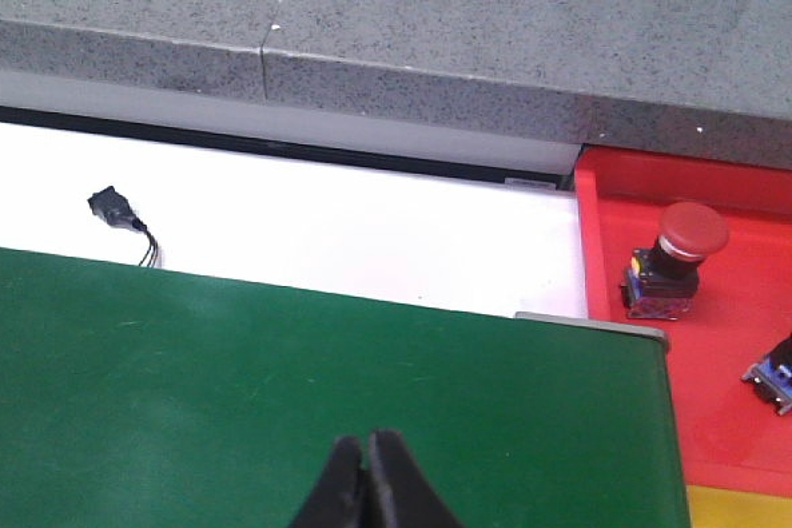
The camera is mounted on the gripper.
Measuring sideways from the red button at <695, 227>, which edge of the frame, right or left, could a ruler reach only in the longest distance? left
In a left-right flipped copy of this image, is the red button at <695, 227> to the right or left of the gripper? left
